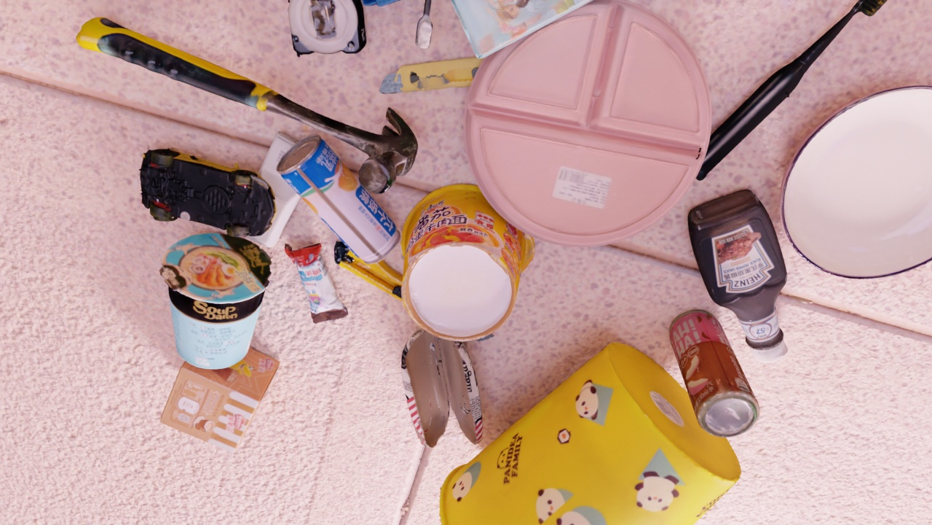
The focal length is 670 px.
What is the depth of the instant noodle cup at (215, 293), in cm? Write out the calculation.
Edges: (215, 233), (215, 369)
True size ≈ 14.7 cm
Size in the image = 369 − 233 = 136 px
Depth = focal length × true size / size in the image = 670 × 14.7 / 136 = 72.4 cm
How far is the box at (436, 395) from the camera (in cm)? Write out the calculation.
Edges: (416, 331), (435, 446)
True size ≈ 13.3 cm
Size in the image = √((435 − 416)² + (446 − 331)²) = 117 px
Depth = focal length × true size / size in the image = 670 × 13.3 / 117 = 76.2 cm
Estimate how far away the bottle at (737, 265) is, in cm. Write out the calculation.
Edges: (718, 197), (773, 359)
True size ≈ 17.8 cm
Size in the image = √((773 − 718)² + (359 − 197)²) = 171 px
Depth = focal length × true size / size in the image = 670 × 17.8 / 171 = 69.7 cm
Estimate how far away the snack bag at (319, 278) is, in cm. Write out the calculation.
Edges: (302, 247), (331, 320)
True size ≈ 8.6 cm
Size in the image = √((331 − 302)² + (320 − 247)²) = 79 px
Depth = focal length × true size / size in the image = 670 × 8.6 / 79 = 72.9 cm
